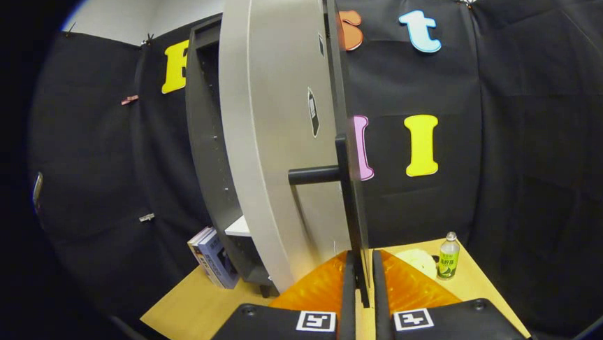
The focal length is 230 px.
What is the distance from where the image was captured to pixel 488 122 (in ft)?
2.526

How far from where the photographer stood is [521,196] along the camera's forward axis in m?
0.608

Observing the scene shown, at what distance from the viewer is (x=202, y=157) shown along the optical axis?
0.522 m

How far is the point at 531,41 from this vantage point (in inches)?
15.09

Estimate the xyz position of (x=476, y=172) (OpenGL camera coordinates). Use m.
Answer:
(0.810, -0.027, -0.849)

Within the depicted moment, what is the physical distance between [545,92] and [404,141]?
0.653 m

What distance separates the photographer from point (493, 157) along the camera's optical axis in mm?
762

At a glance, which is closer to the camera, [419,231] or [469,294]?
[469,294]

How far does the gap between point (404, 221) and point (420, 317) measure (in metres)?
1.018

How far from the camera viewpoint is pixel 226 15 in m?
0.082

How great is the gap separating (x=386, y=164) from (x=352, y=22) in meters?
0.758

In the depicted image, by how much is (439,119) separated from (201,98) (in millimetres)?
913

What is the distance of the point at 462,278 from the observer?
0.481 meters

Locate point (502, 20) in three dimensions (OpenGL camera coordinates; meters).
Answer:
(0.819, 0.770, -0.484)

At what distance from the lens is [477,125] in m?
0.809

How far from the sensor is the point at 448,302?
6.2 centimetres

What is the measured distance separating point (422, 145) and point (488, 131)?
0.348 m

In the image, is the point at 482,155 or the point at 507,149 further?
the point at 482,155

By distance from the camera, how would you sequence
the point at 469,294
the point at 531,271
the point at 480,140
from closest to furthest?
the point at 469,294
the point at 531,271
the point at 480,140

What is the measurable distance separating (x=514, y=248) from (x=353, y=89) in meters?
1.110

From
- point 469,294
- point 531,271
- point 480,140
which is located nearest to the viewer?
point 469,294

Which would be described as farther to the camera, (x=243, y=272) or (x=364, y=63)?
(x=364, y=63)

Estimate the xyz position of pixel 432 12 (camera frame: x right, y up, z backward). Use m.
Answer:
(0.575, 0.898, -0.730)
